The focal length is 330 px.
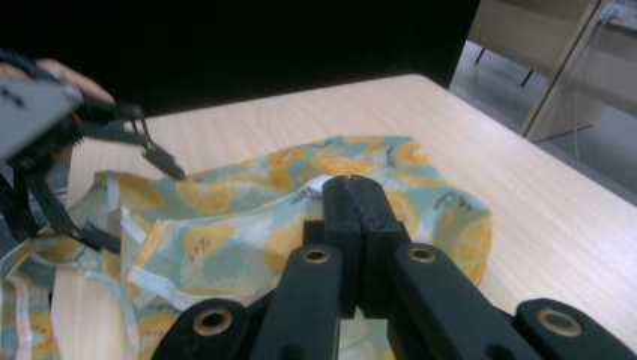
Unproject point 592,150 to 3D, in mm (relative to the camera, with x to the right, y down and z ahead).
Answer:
(1374, -146, 1620)

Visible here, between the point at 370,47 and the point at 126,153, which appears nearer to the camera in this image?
the point at 126,153

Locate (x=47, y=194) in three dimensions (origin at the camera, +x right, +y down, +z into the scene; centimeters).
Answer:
(-18.9, 1.0, 22.6)

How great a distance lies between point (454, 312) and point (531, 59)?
1.81 meters

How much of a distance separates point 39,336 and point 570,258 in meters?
0.47

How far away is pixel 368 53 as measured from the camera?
3.406ft

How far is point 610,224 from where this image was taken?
1.190 ft

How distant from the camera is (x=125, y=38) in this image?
0.67 m

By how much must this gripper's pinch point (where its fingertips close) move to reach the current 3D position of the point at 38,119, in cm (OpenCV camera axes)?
(-20.0, -4.8, 10.9)

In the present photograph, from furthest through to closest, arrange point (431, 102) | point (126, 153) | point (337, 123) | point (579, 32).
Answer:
point (579, 32), point (431, 102), point (337, 123), point (126, 153)

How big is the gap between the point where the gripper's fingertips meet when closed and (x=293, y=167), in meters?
0.23

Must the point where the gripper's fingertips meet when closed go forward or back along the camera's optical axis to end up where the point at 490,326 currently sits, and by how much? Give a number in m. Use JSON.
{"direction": "back", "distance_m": 0.062}

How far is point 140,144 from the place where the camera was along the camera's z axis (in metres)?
0.27

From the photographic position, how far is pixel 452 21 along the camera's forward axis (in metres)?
1.12

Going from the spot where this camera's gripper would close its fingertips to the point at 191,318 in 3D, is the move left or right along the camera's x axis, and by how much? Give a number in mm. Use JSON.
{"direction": "left", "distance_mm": 31}

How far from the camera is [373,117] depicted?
0.51 m

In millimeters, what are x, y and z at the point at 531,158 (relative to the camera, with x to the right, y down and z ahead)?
(297, -30, 451)

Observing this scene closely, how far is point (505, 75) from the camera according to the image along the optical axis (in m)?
2.23

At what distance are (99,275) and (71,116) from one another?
0.14 m

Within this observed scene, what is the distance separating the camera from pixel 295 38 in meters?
0.86

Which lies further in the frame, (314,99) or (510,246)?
(314,99)

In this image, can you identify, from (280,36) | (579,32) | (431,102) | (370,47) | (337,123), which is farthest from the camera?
(579,32)

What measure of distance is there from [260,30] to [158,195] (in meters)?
0.62

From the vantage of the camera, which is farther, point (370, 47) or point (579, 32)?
point (579, 32)

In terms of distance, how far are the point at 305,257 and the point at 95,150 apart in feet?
1.46

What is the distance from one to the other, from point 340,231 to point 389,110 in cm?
48.1

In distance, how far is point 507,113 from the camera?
72.90 inches
